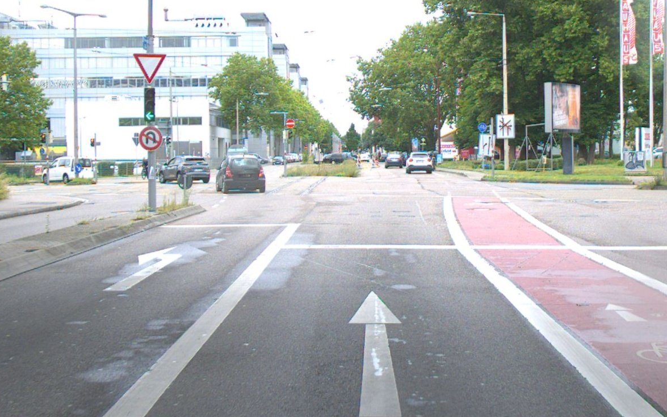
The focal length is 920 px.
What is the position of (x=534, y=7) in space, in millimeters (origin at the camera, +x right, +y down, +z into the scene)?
(17511, -16643, 78264)

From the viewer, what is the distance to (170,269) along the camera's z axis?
13.2 meters

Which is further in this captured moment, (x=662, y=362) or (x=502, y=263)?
(x=502, y=263)

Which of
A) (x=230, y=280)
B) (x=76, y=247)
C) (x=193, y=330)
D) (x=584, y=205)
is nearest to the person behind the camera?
(x=193, y=330)

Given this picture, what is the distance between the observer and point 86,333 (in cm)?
846

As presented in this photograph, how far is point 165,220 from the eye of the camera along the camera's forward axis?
2147 centimetres

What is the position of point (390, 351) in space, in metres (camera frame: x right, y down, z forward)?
(0.47, 1.10, 7.51)

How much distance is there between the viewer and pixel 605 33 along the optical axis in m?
75.5

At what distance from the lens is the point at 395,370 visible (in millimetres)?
6915

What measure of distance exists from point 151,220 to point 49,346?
1251cm

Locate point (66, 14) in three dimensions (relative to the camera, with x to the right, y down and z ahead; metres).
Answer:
(-16.17, -11.23, 56.09)

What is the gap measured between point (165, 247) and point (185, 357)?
8.89 meters

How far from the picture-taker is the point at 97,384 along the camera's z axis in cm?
659

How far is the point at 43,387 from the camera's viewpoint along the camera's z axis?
656cm

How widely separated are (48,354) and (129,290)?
344cm

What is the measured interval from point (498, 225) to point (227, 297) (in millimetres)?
10770

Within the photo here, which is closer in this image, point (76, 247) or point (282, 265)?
point (282, 265)

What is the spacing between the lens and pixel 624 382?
6431 mm

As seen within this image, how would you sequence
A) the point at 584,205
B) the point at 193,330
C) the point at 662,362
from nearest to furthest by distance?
the point at 662,362, the point at 193,330, the point at 584,205

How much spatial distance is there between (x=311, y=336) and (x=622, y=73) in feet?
237

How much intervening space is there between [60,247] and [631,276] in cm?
878

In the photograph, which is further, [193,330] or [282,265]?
[282,265]

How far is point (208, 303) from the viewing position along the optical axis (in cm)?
1005
